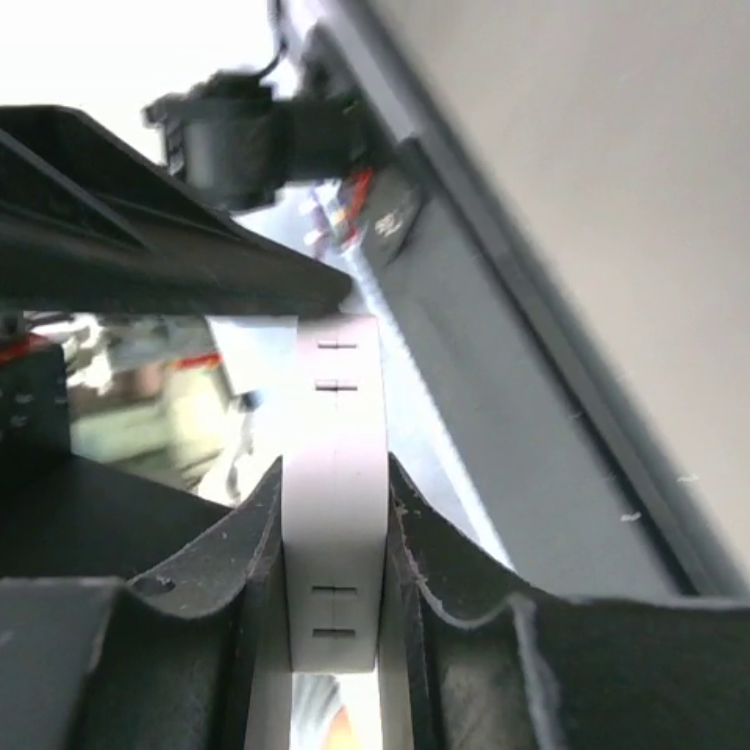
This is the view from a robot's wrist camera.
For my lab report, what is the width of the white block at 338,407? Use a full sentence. The real-world width of the white block at 338,407 is close to 1.7 centimetres.
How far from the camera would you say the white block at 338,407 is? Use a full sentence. The white block at 338,407 sits 10.7 centimetres from the camera.
